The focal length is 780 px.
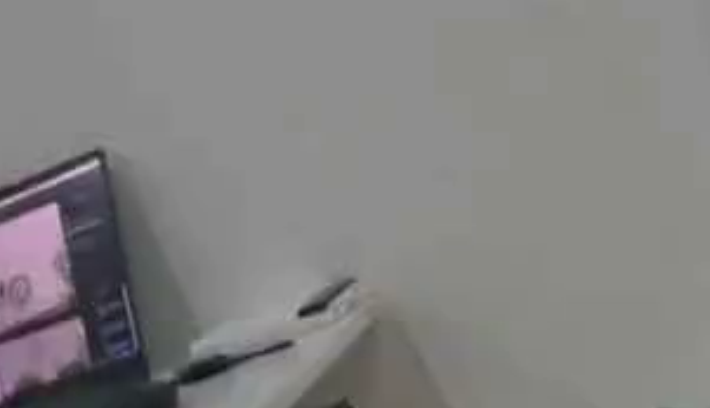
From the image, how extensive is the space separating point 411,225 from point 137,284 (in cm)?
34.0

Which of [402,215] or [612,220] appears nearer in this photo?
[612,220]

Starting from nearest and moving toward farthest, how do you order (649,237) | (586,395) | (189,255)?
(649,237) → (586,395) → (189,255)

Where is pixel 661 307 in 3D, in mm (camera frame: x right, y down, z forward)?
(290, 98, 700)

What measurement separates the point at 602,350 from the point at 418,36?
351mm

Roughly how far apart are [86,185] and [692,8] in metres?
0.649

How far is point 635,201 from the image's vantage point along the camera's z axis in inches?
27.18

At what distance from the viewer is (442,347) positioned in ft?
2.616

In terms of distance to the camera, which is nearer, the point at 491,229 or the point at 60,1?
the point at 491,229

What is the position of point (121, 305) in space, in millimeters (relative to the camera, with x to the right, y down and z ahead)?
(-243, 108, 865)

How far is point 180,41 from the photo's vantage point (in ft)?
2.788

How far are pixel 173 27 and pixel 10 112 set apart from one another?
0.239 metres

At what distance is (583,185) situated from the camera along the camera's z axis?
2.319ft

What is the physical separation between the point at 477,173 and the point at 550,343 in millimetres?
184

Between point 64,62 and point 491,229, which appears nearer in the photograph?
point 491,229

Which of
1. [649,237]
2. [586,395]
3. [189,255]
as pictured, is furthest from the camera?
[189,255]

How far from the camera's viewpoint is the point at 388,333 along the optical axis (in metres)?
0.816

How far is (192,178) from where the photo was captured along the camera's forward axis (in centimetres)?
87.5

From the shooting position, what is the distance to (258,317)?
85.3 cm

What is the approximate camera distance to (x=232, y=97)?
0.839 metres

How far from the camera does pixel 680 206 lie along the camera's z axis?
0.675m

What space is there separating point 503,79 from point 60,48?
0.499 meters

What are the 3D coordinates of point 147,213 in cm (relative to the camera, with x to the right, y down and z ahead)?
(-22.5, 1.1, 90.6)
